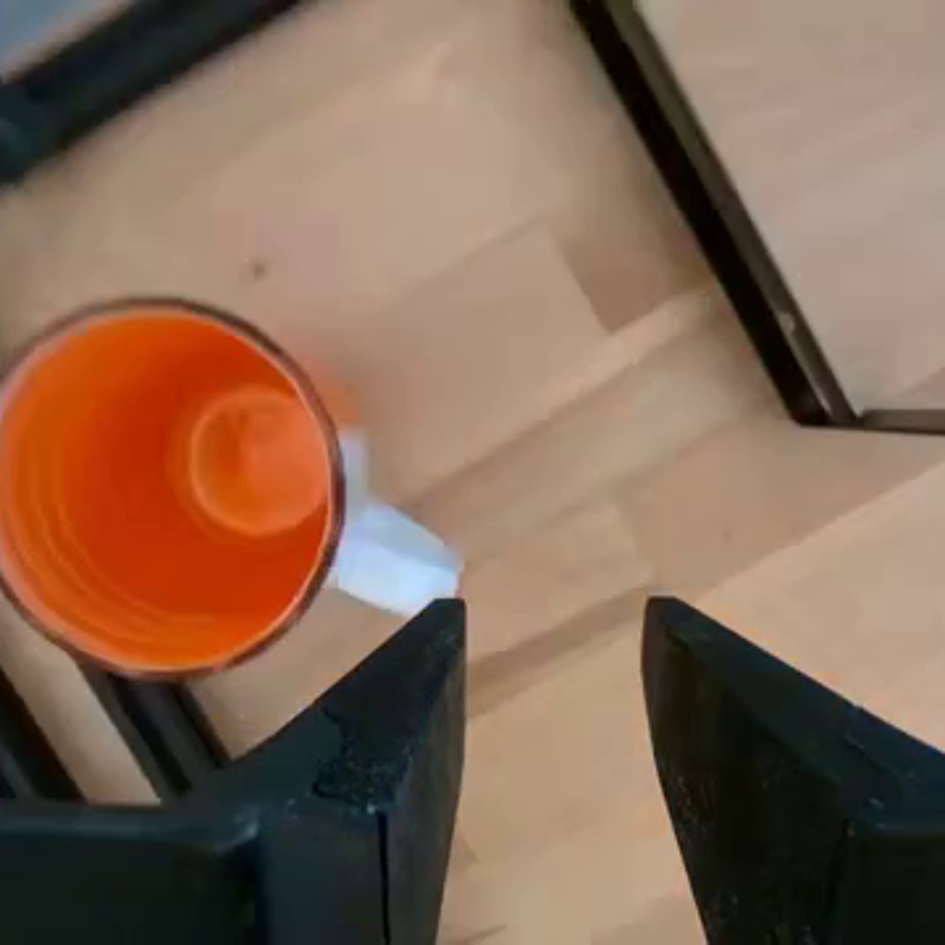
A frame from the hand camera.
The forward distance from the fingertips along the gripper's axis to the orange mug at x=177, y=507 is 6 inches.
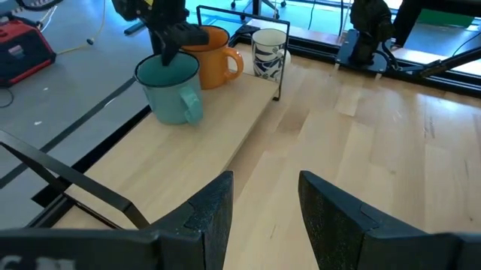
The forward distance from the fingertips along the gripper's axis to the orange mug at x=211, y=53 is 16 inches.
